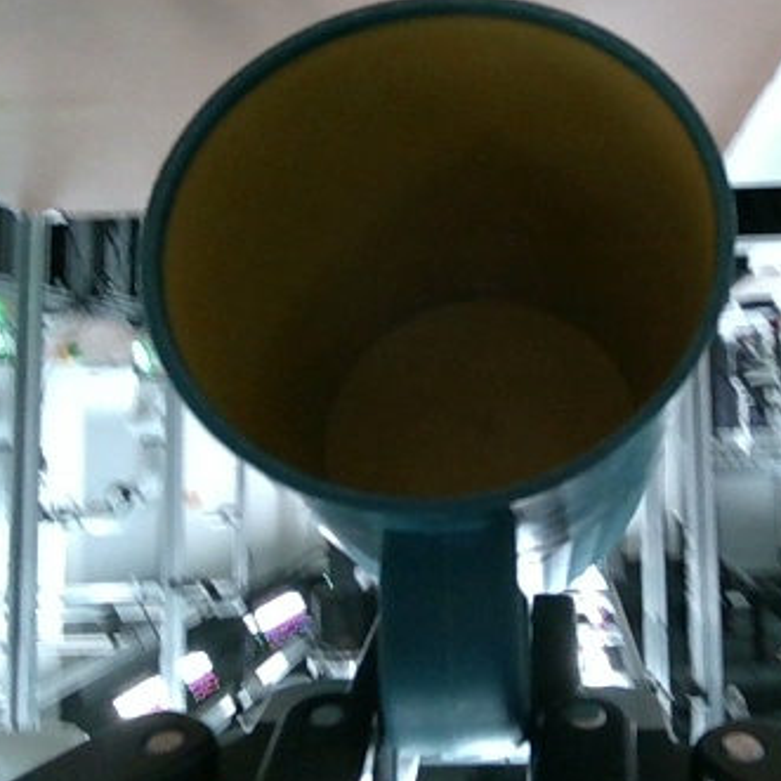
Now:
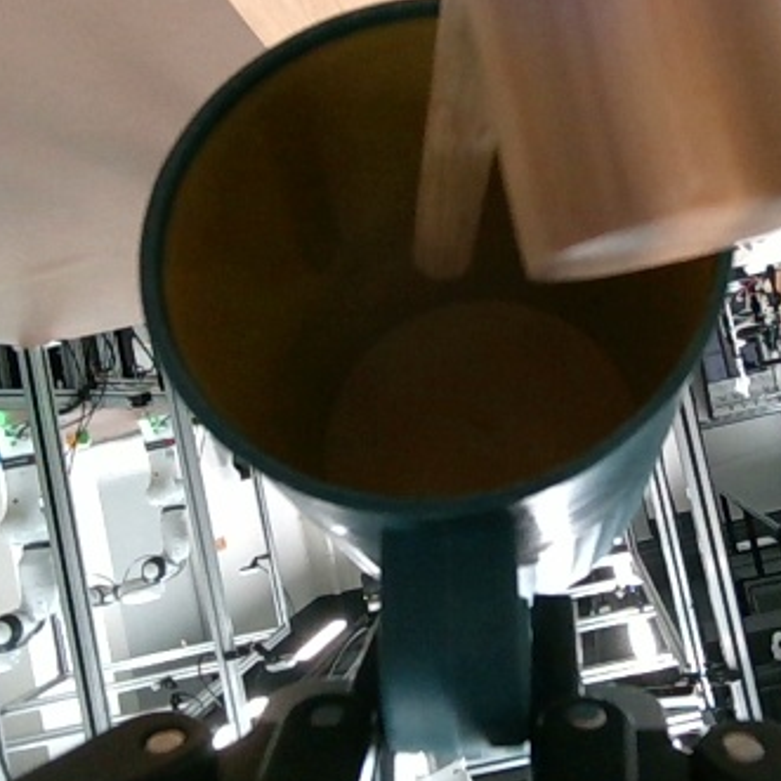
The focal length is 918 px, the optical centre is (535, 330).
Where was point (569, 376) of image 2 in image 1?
moved
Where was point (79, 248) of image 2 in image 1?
[94, 84]
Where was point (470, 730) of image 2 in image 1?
moved
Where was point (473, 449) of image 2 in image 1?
moved
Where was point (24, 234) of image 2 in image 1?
[38, 46]
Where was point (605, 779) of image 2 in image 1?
on the gripper
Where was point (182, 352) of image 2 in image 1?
on the gripper
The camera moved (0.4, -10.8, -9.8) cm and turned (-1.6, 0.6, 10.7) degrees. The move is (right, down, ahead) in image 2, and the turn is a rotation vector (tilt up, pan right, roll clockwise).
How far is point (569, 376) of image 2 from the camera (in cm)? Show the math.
Same point in image 1: it moved, so can't triangulate
Estimated depth ~ 18.5 cm
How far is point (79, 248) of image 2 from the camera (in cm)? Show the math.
Same point in image 1: (94, 84)
Lens distortion: small
Corrected for the turn = (94, 84) rotated by (1.6, -0.6, -10.7) degrees = (38, 143)
Parallax in y = 143 - 248 = -105 px
Pixels from centre = 143 - 330 = -187 px
Depth = (focal length * move down - pixels from centre * move ahead) / parallax = (918 * (-10.8) - (-187) * (-9.8)) / (-105) = (-9914.4 - 1832.6) / (-105) = -11747 / (-105) = 111.9 cm
